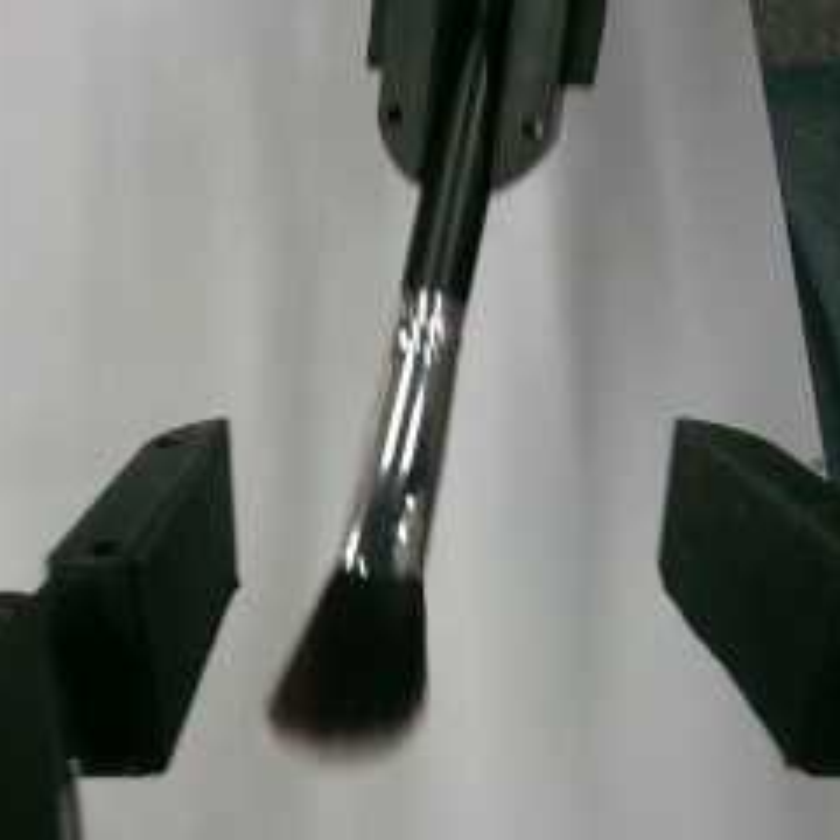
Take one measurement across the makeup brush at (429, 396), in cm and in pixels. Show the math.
Actual span ≈ 10.2 cm
Edges: (332, 755), (491, 171)
Span in pixels = √((491 - 332)² + (755 - 171)²) = 605 px
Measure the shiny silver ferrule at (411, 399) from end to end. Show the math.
Actual span ≈ 4.8 cm
Edges: (379, 575), (431, 293)
Span in pixels = √((431 - 379)² + (575 - 293)²) = 287 px
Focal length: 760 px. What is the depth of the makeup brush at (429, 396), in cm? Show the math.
Distance from the camera = focal length · actual span / span in pixels = 760 · 10.2 / 605 = 12.8 cm
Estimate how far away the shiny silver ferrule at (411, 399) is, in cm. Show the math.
Distance from the camera = focal length · actual span / span in pixels = 760 · 4.8 / 287 = 12.7 cm
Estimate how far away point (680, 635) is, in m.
0.204
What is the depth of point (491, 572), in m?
0.215
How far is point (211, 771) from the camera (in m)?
0.221
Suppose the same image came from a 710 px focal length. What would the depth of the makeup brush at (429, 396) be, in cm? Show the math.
Distance from the camera = focal length · actual span / span in pixels = 710 · 10.2 / 605 = 12.0 cm
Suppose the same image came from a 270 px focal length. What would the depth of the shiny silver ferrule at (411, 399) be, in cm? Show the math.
Distance from the camera = focal length · actual span / span in pixels = 270 · 4.8 / 287 = 4.5 cm
